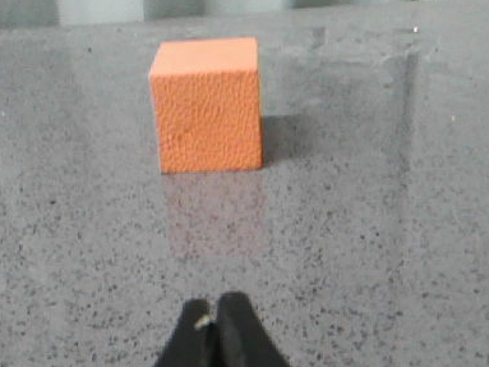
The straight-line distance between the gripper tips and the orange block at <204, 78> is 235 mm.
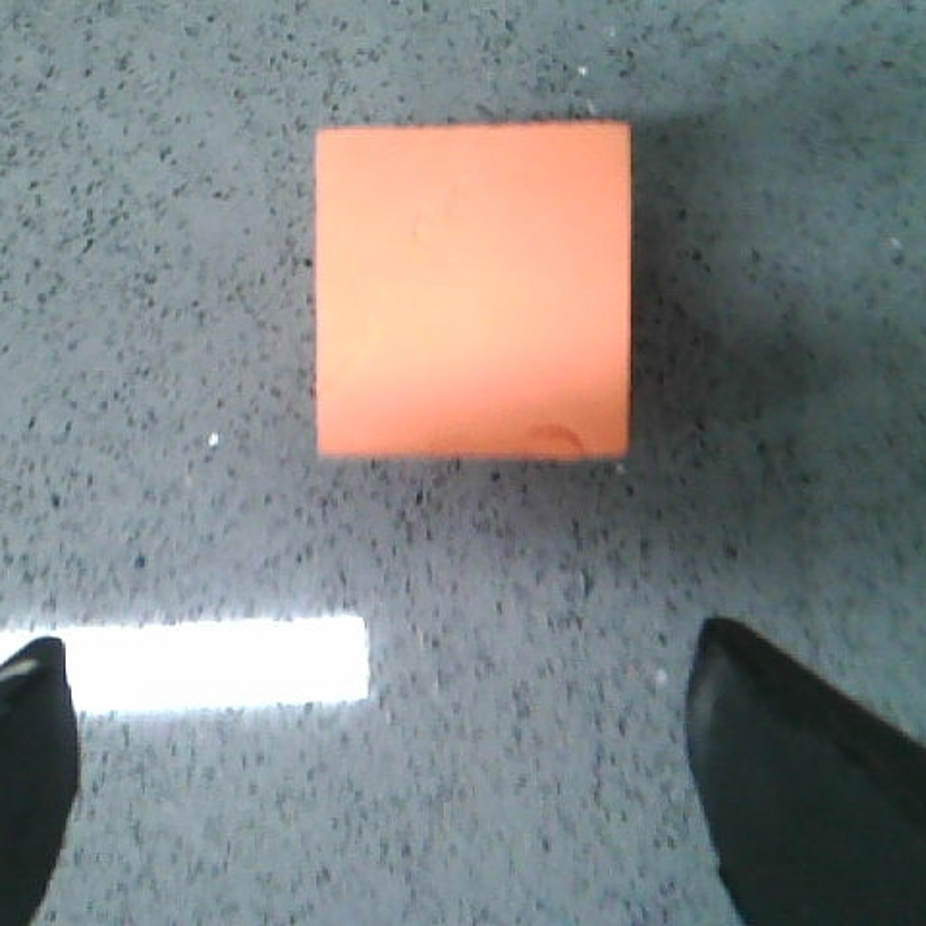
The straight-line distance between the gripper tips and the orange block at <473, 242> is 96 mm.
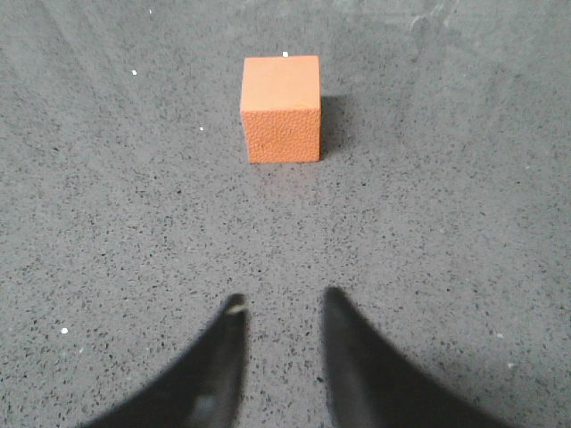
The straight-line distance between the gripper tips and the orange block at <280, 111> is 227 mm.
